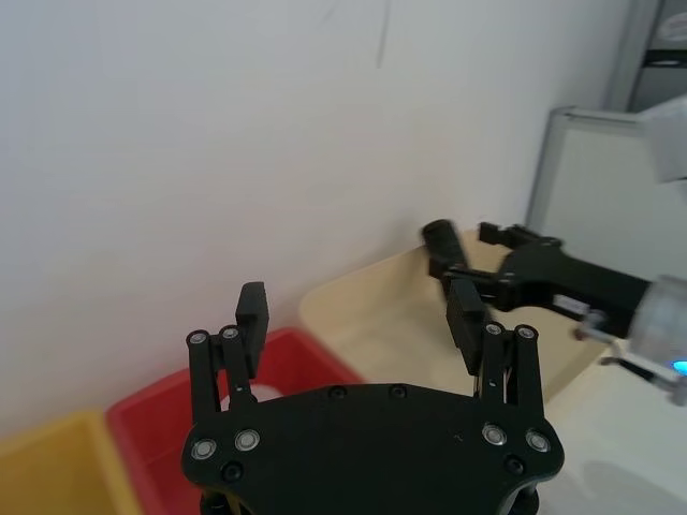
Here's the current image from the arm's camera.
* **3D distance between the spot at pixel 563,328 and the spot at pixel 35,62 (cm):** 59.3
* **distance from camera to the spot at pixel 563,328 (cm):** 54.5
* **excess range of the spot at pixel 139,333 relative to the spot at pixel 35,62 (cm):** 11.2
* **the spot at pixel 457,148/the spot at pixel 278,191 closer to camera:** spot at pixel 278,191
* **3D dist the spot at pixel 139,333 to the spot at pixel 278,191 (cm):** 17.9
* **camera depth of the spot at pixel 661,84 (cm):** 83.2
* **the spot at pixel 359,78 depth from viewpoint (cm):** 42.5
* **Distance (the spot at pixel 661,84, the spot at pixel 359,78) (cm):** 75.9
